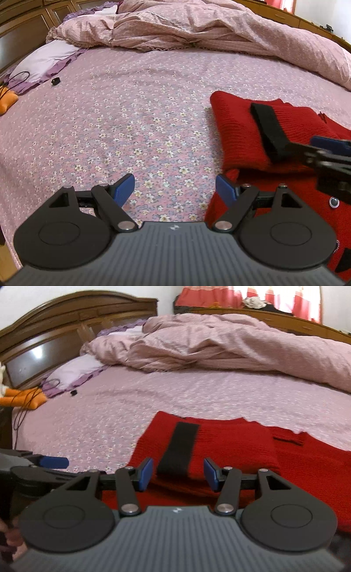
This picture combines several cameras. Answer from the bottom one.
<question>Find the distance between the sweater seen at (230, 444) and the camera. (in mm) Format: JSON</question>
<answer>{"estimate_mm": 209}</answer>
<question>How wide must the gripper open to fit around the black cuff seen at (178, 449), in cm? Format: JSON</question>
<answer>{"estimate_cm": 3.7}</answer>
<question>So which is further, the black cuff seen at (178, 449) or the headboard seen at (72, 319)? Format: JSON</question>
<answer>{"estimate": "headboard"}</answer>
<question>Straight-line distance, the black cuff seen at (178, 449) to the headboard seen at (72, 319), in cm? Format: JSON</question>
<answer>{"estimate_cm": 143.1}</answer>
